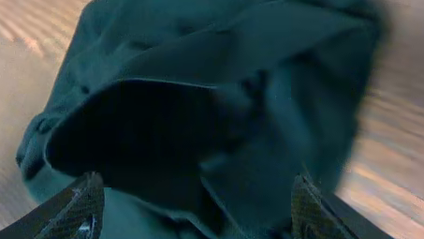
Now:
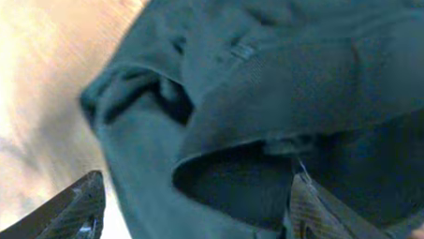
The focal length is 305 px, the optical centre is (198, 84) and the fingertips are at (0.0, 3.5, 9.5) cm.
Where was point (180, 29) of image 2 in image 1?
[90, 72]
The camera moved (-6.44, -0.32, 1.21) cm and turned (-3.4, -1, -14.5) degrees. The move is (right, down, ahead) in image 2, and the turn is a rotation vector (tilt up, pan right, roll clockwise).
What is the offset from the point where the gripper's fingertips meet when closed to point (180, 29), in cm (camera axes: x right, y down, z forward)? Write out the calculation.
Match in image 1: (90, 72)
Lens distortion: small
With the camera's turn undone = (90, 72) rotated by (3.4, 1, 14.5) degrees = (104, 28)
Parallax in x = 104 − 180 = -76 px
Pixels from centre = 104 − 198 = -94 px
Depth = (focal length × move right − pixels from centre × move ahead) / parallax = (305 × (-6.44) − (-94) × 1.21) / (-76) = (-1964.2 − (-113.74)) / (-76) = -1850.46 / (-76) = 24.3 cm
Right of the camera = (x − centre x) × depth / focal length = (180 − 198) × 24.3 / 305 = -1.4 cm
Down from the camera = (y − centre y) × depth / focal length = (29 − 84) × 24.3 / 305 = -4.4 cm
From the fingertips = (right, down, depth) − fingertips = (-1.4, -4.4, 24.3) − (0.0, 3.5, 9.5) = (-1.4, -7.9, 14.8) cm
Is that point where the fingertips would close? no
